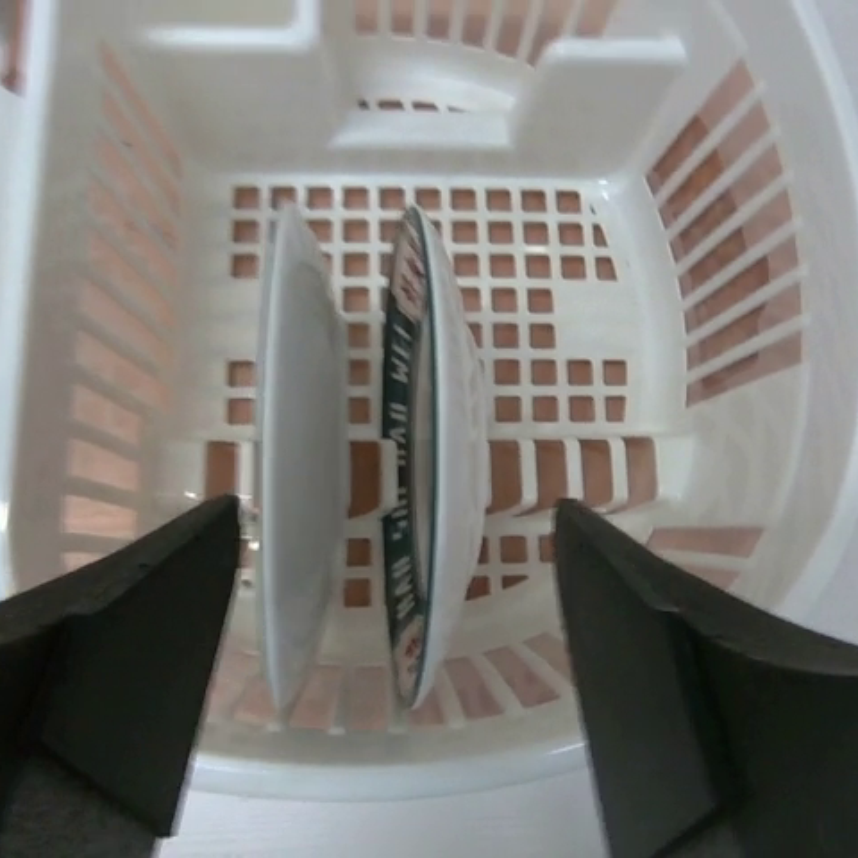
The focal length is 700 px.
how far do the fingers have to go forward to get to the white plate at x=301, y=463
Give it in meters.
0.045 m in the pointing direction.

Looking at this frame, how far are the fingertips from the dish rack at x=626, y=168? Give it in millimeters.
The gap is 344 mm.

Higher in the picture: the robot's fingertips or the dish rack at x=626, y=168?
In the picture, the dish rack at x=626, y=168 appears higher than the robot's fingertips.

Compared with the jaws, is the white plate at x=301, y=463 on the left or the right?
My answer: left.

